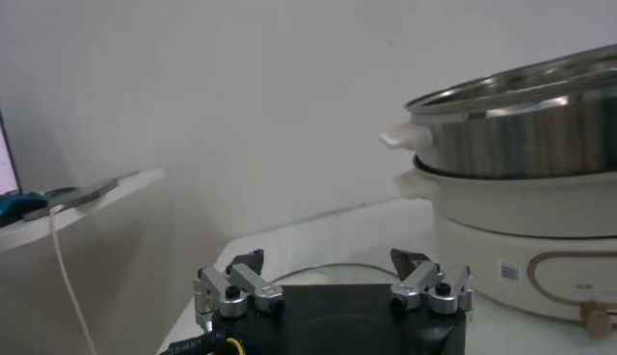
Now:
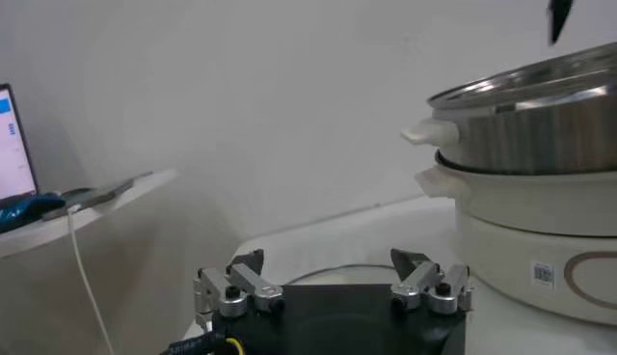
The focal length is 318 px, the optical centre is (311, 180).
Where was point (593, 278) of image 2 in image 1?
[552, 276]
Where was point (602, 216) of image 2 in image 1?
[560, 219]
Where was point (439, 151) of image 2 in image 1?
[416, 155]
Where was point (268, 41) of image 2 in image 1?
[254, 43]
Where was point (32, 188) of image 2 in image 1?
[14, 188]
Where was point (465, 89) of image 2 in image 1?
[441, 94]
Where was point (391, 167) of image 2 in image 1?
[376, 168]
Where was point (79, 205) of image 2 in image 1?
[62, 206]
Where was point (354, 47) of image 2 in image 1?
[339, 50]
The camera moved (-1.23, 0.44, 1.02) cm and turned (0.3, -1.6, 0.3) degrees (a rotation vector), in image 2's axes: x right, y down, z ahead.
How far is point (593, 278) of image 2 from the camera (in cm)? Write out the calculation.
Match in image 1: (552, 276)
Lens distortion: small
Corrected for the turn = (552, 276) rotated by (-0.3, 1.6, -0.3) degrees = (567, 279)
Disparity in x = 567 − 593 = -26 px
Pixels from centre = 567 − 311 = 256 px
Depth = (focal length × move right − pixels from centre × move ahead) ÷ disparity = (318 × (-1.23) − 256 × 1.02) ÷ (-26) = (-391.14 − 261.12) ÷ (-26) = -652.26 ÷ (-26) = 25.1 cm
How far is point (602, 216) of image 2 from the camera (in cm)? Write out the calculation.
Match in image 1: (560, 219)
Lens distortion: small
Corrected for the turn = (560, 219) rotated by (-0.3, 1.6, -0.3) degrees = (575, 220)
Disparity in x = 575 − 602 = -27 px
Pixels from centre = 575 − 311 = 264 px
Depth = (focal length × move right − pixels from centre × move ahead) ÷ disparity = (318 × (-1.23) − 264 × 1.02) ÷ (-27) = (-391.14 − 269.28) ÷ (-27) = -660.42 ÷ (-27) = 24.5 cm
